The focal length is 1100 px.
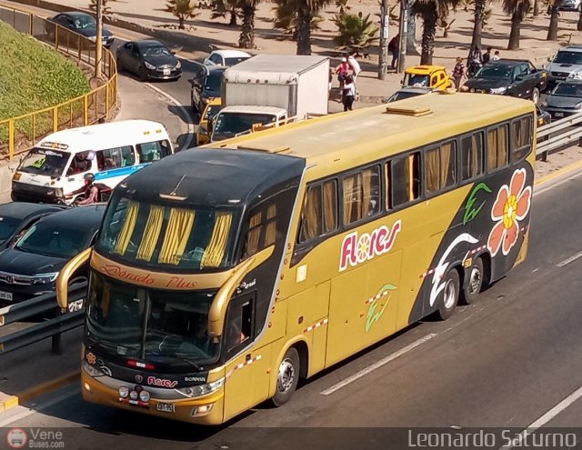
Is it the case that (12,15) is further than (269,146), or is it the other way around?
(12,15)

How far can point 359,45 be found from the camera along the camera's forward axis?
50438mm

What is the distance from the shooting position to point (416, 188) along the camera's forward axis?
53.2 ft

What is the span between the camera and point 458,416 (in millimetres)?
13828

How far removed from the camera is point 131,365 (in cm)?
1262

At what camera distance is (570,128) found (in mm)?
32781

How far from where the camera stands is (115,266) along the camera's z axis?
12.7 meters

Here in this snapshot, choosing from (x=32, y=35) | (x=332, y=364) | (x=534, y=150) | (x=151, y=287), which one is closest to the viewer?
(x=151, y=287)

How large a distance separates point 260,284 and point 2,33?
84.0 ft

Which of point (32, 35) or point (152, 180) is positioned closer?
point (152, 180)

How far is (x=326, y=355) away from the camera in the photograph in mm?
14570

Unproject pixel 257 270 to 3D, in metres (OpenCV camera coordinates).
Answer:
(-0.39, 0.53, 12.86)

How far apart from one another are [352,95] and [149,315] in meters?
22.6

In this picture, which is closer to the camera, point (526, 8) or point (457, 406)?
point (457, 406)

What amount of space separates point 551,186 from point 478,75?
13.6 m

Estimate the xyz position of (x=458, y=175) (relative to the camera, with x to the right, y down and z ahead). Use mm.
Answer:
(2651, -790, 17375)

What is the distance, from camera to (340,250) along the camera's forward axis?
569 inches

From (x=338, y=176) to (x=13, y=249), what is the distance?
6.66 m

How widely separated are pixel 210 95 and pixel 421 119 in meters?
19.4

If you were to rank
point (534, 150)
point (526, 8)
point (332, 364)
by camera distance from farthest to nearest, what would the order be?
point (526, 8)
point (534, 150)
point (332, 364)

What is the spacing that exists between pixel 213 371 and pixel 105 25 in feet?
152

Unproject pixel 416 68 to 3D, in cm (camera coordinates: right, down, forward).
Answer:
(451, -560, 3941)

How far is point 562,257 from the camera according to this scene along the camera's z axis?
21.3 meters
